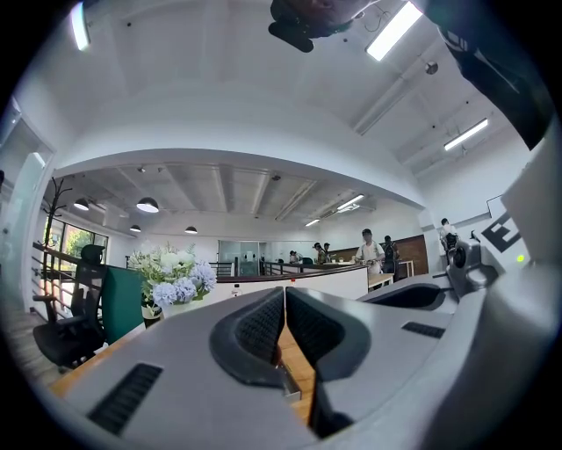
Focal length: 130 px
[INFO] depth margin pixel (356, 214) over pixel (334, 172): 3.28 m
